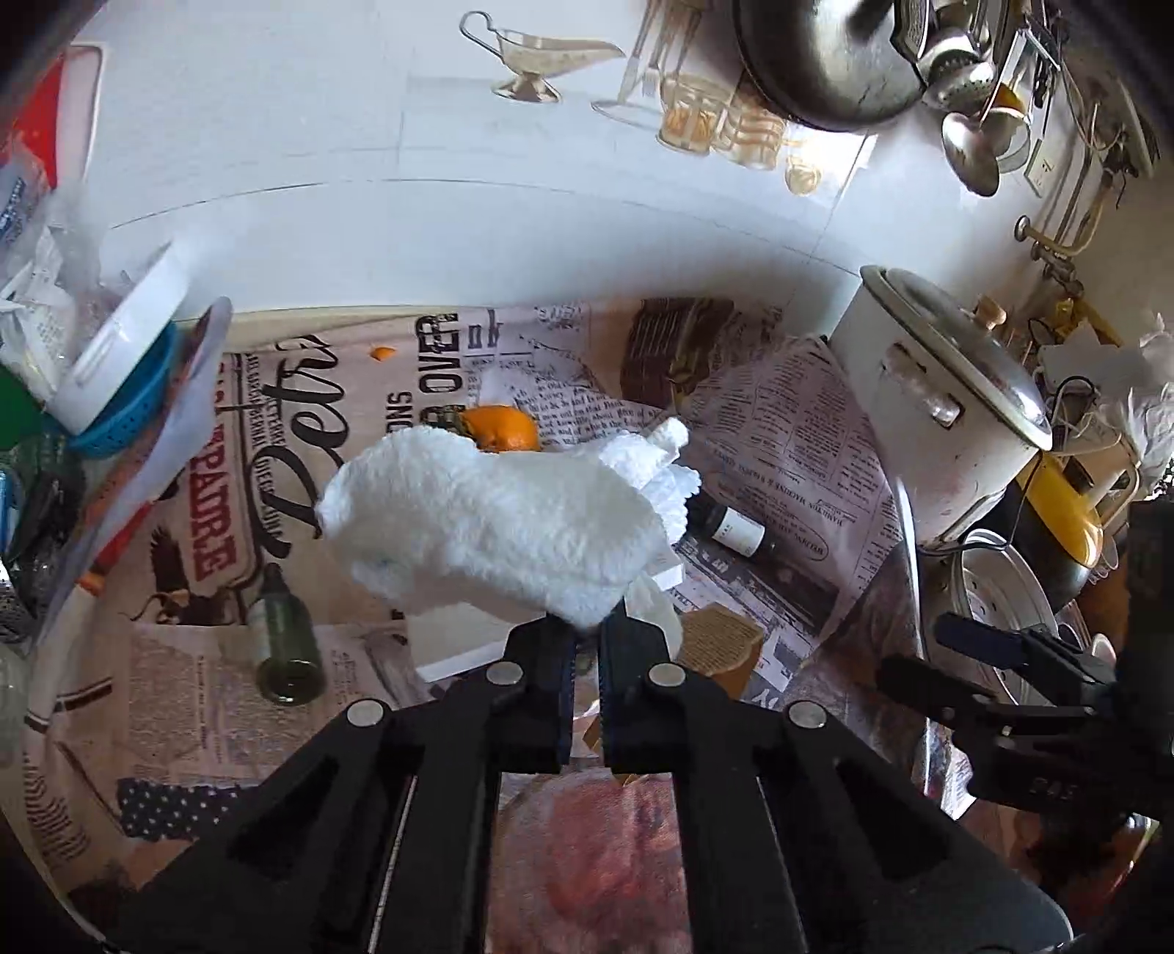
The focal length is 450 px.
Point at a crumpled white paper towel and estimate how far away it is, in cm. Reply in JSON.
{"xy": [500, 522], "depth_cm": 9.6}
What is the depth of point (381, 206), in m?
0.308
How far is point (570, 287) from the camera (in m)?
0.417
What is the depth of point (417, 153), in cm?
28.2
